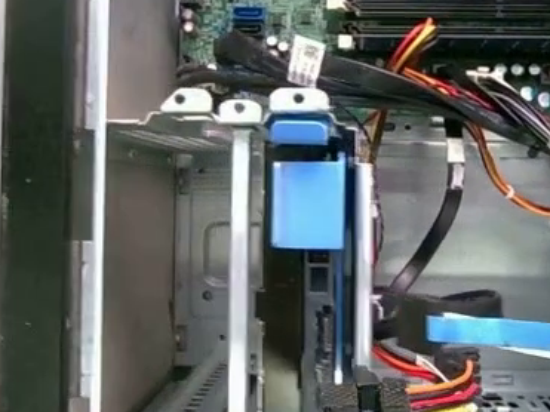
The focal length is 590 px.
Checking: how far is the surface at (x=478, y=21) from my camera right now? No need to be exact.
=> 299 millimetres
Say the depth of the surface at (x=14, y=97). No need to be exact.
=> 168 millimetres
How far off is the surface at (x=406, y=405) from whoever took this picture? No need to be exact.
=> 138 millimetres
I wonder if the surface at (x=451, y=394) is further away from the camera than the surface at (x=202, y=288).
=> no
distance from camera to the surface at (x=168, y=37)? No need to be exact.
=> 299 millimetres
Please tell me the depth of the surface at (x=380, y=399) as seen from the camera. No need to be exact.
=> 143 millimetres
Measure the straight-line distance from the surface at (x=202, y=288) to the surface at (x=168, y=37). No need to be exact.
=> 137 millimetres
